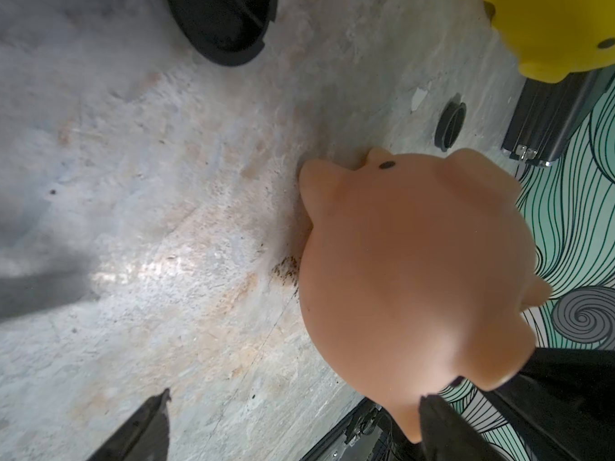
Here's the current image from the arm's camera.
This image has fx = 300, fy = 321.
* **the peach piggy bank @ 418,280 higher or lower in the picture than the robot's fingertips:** higher
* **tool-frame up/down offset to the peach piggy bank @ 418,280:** up by 0.021 m
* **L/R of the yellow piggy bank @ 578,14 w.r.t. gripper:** right
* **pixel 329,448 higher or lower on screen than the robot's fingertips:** lower
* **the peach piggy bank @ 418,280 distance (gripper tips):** 0.062 m
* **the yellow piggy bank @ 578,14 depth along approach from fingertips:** 0.138 m
